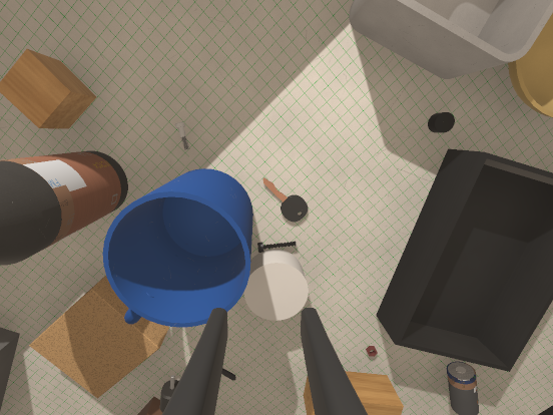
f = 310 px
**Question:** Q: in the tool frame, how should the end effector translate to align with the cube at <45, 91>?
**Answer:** left by 15.6 cm, up by 10.2 cm

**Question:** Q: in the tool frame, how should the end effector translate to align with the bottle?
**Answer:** left by 12.3 cm, up by 3.5 cm

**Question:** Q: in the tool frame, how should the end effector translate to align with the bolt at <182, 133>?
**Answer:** left by 6.8 cm, up by 7.4 cm

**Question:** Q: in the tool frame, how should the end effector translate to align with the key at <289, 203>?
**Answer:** right by 2.3 cm, up by 1.3 cm

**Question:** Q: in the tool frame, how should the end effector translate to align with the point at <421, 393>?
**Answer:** right by 17.7 cm, down by 20.6 cm

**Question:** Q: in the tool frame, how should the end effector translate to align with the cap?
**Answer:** right by 14.7 cm, up by 8.3 cm

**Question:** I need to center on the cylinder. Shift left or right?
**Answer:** right

